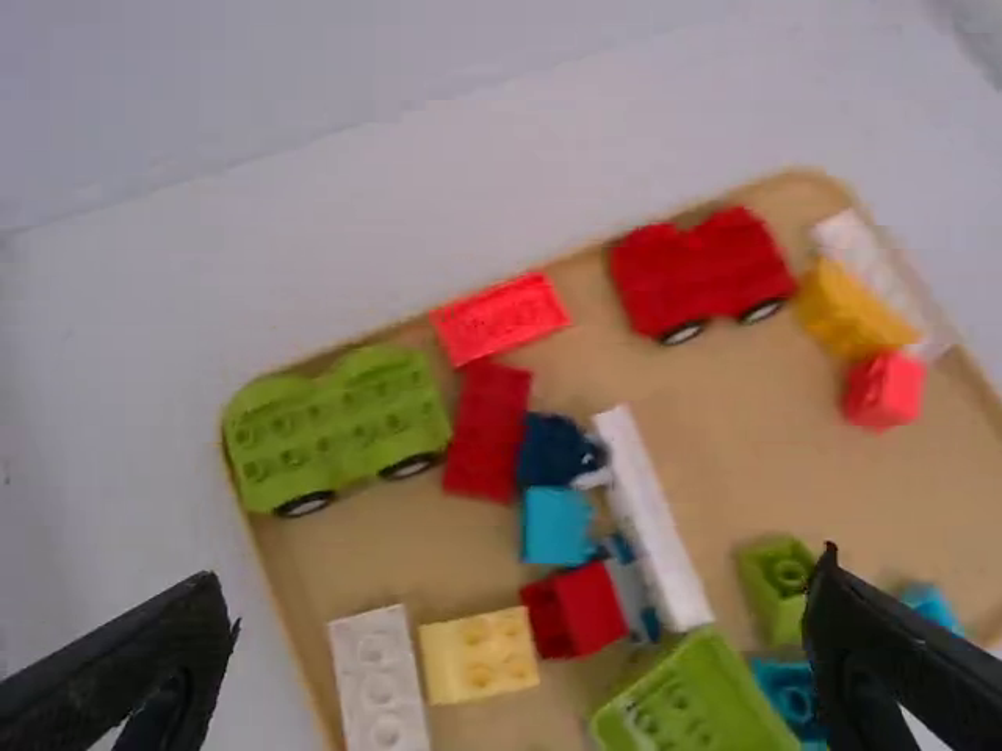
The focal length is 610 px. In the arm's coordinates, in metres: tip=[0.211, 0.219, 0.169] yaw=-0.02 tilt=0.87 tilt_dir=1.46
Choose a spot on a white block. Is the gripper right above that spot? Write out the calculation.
White block: pixel (378, 689)
Going straight down, the gripper lands at: (468, 630)
Offset right in the picture ≈ -0.037 m
Offset up in the picture ≈ -0.023 m
Picture right, in the arm's axes = (cos(yaw), sin(yaw)) = (cos(-0.02), sin(-0.02)) = (1.000, -0.020)
Picture up, in the arm's axes = (-sin(yaw), cos(yaw)) = (0.020, 1.000)
Move = offset right · picture right + offset up · picture up = -0.037 · (1.000, -0.020) + (-0.023) · (0.020, 1.000) = (-0.037, -0.022) m
New position = tip + move = (0.211, 0.219) + (-0.037, -0.022) = (0.174, 0.197) m
Distance to move = √((-0.037)² + (-0.022)²) = 0.043 m
Lined up (within 0.02 m)? 0.043 ≥ 0.02, so no
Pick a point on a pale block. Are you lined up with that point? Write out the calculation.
Pale block: pixel (481, 654)
Going straight down, the gripper lands at: (468, 630)
Offset right in the picture ≈ 0.006 m
Offset up in the picture ≈ -0.009 m
Picture right, in the arm's axes = (cos(yaw), sin(yaw)) = (cos(-0.02), sin(-0.02)) = (1.000, -0.020)
Picture up, in the arm's axes = (-sin(yaw), cos(yaw)) = (0.020, 1.000)
Move = offset right · picture right + offset up · picture up = 0.006 · (1.000, -0.020) + (-0.009) · (0.020, 1.000) = (0.006, -0.009) m
New position = tip + move = (0.211, 0.219) + (0.006, -0.009) = (0.217, 0.210) m
Distance to move = √(0.006² + (-0.009)²) = 0.011 m
Lined up (within 0.02 m)? 0.011 < 0.02, so yes
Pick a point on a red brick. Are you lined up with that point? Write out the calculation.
Red brick: pixel (575, 607)
Going straight down, the gripper lands at: (468, 630)
Offset right in the picture ≈ 0.045 m
Offset up in the picture ≈ 0.009 m
Picture right, in the arm's axes = (cos(yaw), sin(yaw)) = (cos(-0.02), sin(-0.02)) = (1.000, -0.020)
Picture up, in the arm's axes = (-sin(yaw), cos(yaw)) = (0.020, 1.000)
Move = offset right · picture right + offset up · picture up = 0.045 · (1.000, -0.020) + 0.009 · (0.020, 1.000) = (0.045, 0.008) m
New position = tip + move = (0.211, 0.219) + (0.045, 0.008) = (0.256, 0.227) m
Distance to move = √(0.045² + 0.008²) = 0.046 m
Lined up (within 0.02 m)? 0.046 ≥ 0.02, so no
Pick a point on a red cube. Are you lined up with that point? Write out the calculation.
Red cube: pixel (885, 393)
Going straight down, the gripper lands at: (468, 630)
Offset right in the picture ≈ 0.204 m
Offset up in the picture ≈ 0.109 m
Picture right, in the arm's axes = (cos(yaw), sin(yaw)) = (cos(-0.02), sin(-0.02)) = (1.000, -0.020)
Picture up, in the arm's axes = (-sin(yaw), cos(yaw)) = (0.020, 1.000)
Move = offset right · picture right + offset up · picture up = 0.204 · (1.000, -0.020) + 0.109 · (0.020, 1.000) = (0.206, 0.105) m
New position = tip + move = (0.211, 0.219) + (0.206, 0.105) = (0.417, 0.324) m
Distance to move = √(0.206² + 0.105²) = 0.231 m
Lined up (within 0.02 m)? 0.231 ≥ 0.02, so no
